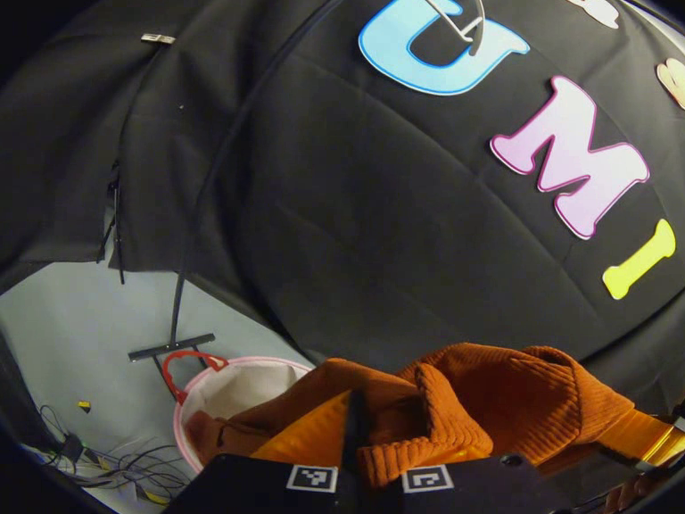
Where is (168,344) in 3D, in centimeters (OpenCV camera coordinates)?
(-60.3, 32.8, 80.1)

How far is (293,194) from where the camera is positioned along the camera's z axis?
66.1 centimetres

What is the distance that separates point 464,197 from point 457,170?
67mm

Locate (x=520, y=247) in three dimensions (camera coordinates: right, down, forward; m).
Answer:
(0.404, -0.026, 0.560)

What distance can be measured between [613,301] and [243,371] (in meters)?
0.978

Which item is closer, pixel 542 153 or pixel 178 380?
pixel 542 153

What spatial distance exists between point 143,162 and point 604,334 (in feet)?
5.078

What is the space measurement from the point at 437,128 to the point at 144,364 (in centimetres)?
108.9

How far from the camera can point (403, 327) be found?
2.529ft

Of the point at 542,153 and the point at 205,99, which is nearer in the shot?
the point at 542,153

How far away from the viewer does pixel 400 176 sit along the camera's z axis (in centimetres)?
55.9

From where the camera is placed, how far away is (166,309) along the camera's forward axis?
89.9 cm

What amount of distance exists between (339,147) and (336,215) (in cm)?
17.8

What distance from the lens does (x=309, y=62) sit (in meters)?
0.470

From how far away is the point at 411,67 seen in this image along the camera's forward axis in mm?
426

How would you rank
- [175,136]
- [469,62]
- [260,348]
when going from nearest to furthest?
[469,62] < [175,136] < [260,348]

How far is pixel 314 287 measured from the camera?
80.0 cm

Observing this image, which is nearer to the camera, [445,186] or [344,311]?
[445,186]

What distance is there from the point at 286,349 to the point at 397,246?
680mm

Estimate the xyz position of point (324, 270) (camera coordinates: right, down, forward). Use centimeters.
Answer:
(-4.9, 4.2, 75.5)

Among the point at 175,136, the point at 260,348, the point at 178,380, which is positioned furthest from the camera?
the point at 260,348

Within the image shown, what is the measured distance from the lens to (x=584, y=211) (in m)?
0.465

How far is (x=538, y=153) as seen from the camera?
1.457ft
